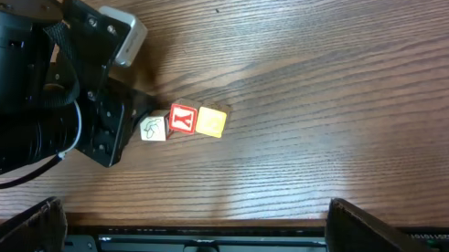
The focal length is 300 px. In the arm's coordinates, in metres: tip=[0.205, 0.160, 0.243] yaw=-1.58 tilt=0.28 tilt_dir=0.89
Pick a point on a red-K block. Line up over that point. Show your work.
Red-K block: at (183, 114)
Going straight down, the gripper lands at: (245, 81)
Offset right in the picture ≈ -0.063 m
Offset up in the picture ≈ -0.032 m
Picture right, in the arm's axes = (cos(yaw), sin(yaw)) = (cos(-1.58), sin(-1.58)) = (-0.009, -1.000)
Picture up, in the arm's axes = (-sin(yaw), cos(yaw)) = (1.000, -0.009)
Move = offset right × picture right + offset up × picture up = -0.063 × (-0.009, -1.000) + (-0.032) × (1.000, -0.009) = (-0.031, 0.063) m
New position = tip + move = (0.205, 0.160) + (-0.031, 0.063) = (0.174, 0.223) m
Length of the move = √((-0.031)² + 0.063²) = 0.070 m
Lined up before the move (within 0.02 m)? 0.070 ≥ 0.02, so no
